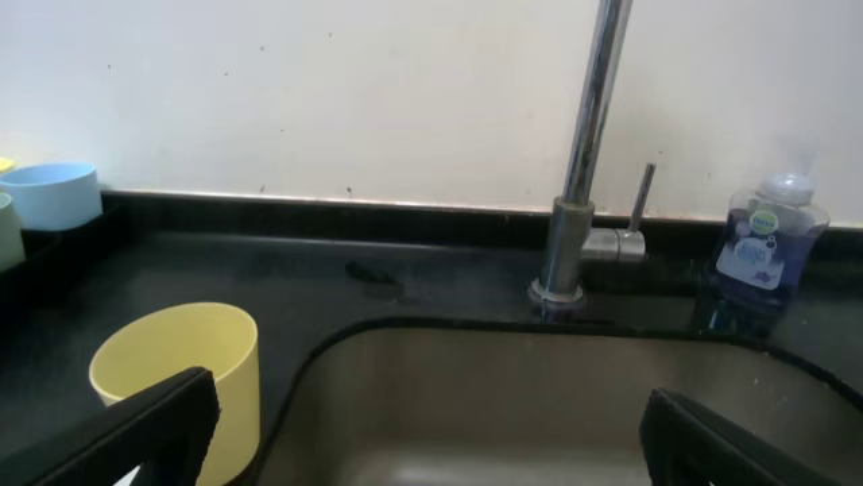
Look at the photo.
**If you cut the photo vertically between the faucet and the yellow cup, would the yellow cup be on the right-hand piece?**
no

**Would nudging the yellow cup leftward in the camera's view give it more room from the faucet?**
yes

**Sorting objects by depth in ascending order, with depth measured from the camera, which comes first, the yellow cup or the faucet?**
the yellow cup

